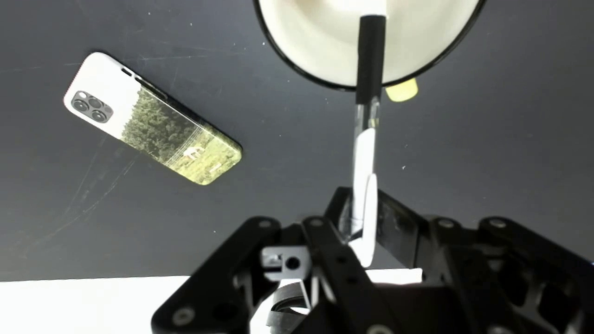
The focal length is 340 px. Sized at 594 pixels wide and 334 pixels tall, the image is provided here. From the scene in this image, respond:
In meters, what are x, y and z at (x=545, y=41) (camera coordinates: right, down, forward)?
(0.173, -0.089, 0.239)

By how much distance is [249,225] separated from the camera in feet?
0.394

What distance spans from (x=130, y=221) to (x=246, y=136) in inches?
9.54

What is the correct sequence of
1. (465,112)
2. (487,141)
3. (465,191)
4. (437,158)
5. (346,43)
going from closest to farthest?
(346,43) < (465,112) < (487,141) < (437,158) < (465,191)

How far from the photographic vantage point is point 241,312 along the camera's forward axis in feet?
0.281

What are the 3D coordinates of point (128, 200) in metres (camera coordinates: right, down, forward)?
(-0.210, 0.039, 0.421)

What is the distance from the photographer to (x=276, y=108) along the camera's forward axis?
299 mm

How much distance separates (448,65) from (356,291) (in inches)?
8.96

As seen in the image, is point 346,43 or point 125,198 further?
point 125,198

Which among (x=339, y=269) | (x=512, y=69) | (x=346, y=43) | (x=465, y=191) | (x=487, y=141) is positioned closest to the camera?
(x=339, y=269)

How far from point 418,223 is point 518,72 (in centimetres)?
20.3

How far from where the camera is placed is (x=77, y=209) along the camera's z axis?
44.5cm

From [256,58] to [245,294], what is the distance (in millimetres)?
210

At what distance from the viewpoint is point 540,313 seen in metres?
0.100

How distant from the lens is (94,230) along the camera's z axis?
484 millimetres

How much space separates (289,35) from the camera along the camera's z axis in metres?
0.156

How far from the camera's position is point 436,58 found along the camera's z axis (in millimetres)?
159

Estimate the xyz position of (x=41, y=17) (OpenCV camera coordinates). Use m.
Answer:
(-0.189, -0.111, 0.250)

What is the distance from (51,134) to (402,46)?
0.350m

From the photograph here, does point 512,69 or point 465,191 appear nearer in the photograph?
point 512,69

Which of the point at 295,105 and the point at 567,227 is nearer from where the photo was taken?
the point at 295,105

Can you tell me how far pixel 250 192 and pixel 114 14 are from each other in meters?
0.216

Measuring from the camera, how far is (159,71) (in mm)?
278
